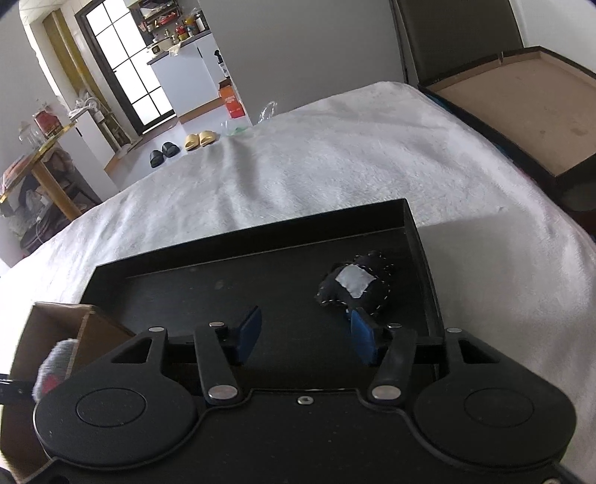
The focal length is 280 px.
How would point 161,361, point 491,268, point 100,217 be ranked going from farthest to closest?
point 100,217 > point 491,268 > point 161,361

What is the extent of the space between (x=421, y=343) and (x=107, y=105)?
346.4 cm

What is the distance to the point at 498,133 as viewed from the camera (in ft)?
0.877

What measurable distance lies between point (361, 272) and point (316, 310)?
1.85 inches

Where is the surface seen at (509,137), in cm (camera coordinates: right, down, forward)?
(28.4, -15.0, 28.8)

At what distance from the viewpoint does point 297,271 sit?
0.789 ft

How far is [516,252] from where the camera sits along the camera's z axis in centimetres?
18.0

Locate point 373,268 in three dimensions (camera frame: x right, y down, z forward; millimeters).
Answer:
(50, 17, 203)

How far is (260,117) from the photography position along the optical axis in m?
1.273

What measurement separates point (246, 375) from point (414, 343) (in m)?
0.153

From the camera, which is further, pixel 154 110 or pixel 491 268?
pixel 154 110

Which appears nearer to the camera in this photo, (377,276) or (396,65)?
(377,276)

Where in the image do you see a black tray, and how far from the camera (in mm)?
(261, 275), 250 mm

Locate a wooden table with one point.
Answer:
(51, 187)

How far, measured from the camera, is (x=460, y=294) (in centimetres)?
18.2

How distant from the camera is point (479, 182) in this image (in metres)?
0.242

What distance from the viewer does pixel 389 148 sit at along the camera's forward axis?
0.322 meters

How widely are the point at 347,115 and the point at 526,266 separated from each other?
0.349 meters

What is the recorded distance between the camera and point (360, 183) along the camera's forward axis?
30.1cm
